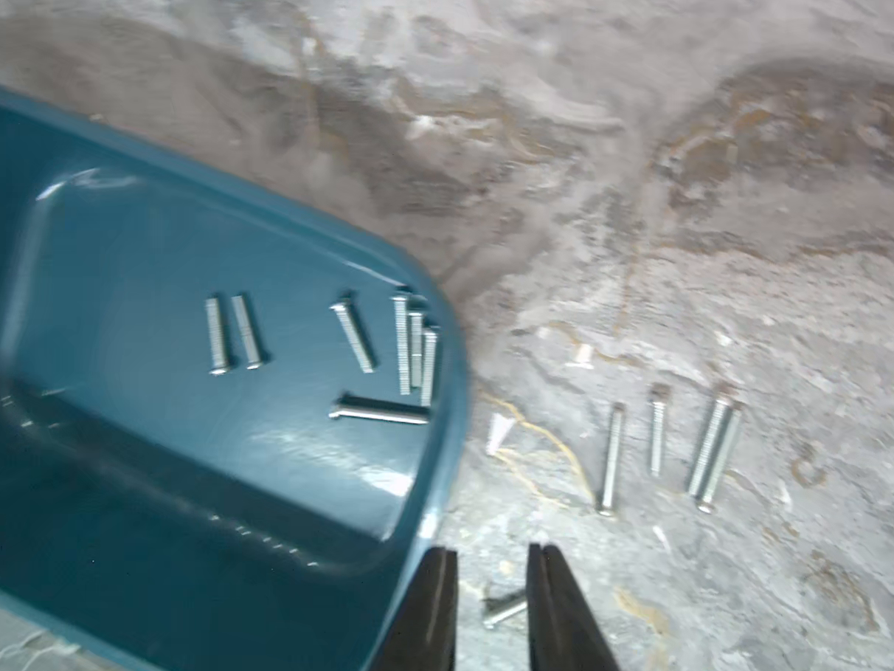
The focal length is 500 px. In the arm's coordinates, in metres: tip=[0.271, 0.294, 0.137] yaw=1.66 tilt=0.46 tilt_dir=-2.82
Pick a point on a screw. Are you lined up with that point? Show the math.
Screw: pixel (345, 303)
Spot straight below the gripper: (535, 407)
Offset right in the image ≈ -0.086 m
Offset up in the image ≈ 0.042 m
Image right, in the arm's axes = (cos(yaw), sin(yaw)) = (cos(1.66), sin(1.66)) = (-0.089, 0.996)
Image up, in the arm's axes = (-sin(yaw), cos(yaw)) = (-0.996, -0.089)
Move = offset right × image right + offset up × image up = -0.086 × (-0.089, 0.996) + 0.042 × (-0.996, -0.089) = (-0.034, -0.089) m
Goal = tip + move = (0.271, 0.294) + (-0.034, -0.089) = (0.237, 0.205) m
Length of the move = √((-0.034)² + (-0.089)²) = 0.095 m
Lined up (within 0.02 m)? 0.095 ≥ 0.02, so no
